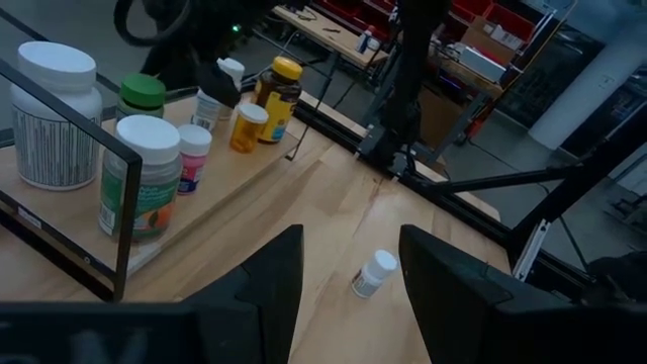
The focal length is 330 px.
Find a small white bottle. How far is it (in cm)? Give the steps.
Location: (378, 268)
Edge pixels: (364, 265), (382, 282)
Size in pixels = √((382 - 364)² + (282 - 265)²) = 25 px
True size ≈ 3.3 cm
Distance from the camera = focal length × true size / size in pixels = 330 × 3.3 / 25 = 43.6 cm
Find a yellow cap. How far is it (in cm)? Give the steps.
Location: (286, 67)
Edge pixels: (273, 61), (300, 74)
Size in pixels = √((300 - 273)² + (74 - 61)²) = 30 px
True size ≈ 4.7 cm
Distance from the camera = focal length × true size / size in pixels = 330 × 4.7 / 30 = 51.7 cm
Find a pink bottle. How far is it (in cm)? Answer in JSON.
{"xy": [194, 134], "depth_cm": 36.7}
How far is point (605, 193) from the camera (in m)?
5.04
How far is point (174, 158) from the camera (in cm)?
28.9
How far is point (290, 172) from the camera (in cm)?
62.0
